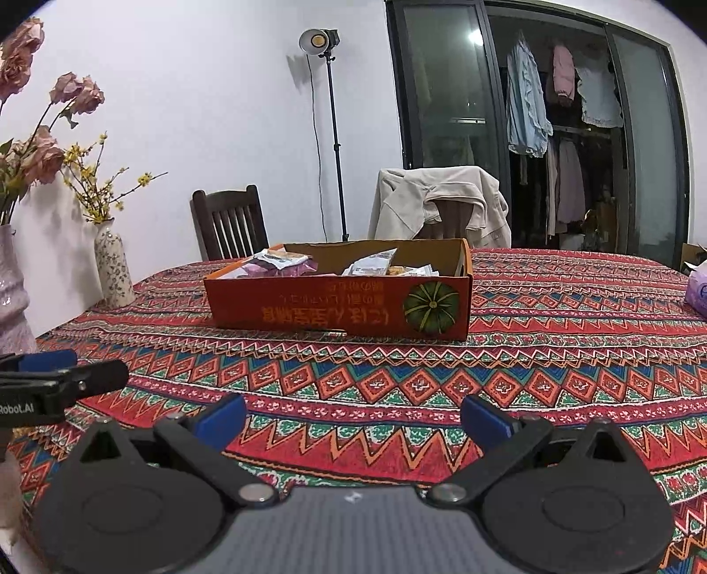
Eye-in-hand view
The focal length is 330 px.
1. Which of the two, point <517, 462> or point <252, 300>, is further from the camera?
Of point <517, 462> and point <252, 300>, the one farther from the camera is point <252, 300>.
2. Which of the two, point <556, 447> or point <239, 91>, is further from the camera?
Of point <556, 447> and point <239, 91>, the one farther from the camera is point <239, 91>.
3. Which of the two, point <106, 237> or point <109, 379>, is further from the camera?
Of point <106, 237> and point <109, 379>, the one farther from the camera is point <106, 237>.
4. Check: point <374, 342> nearer than 8 inches to camera?
no
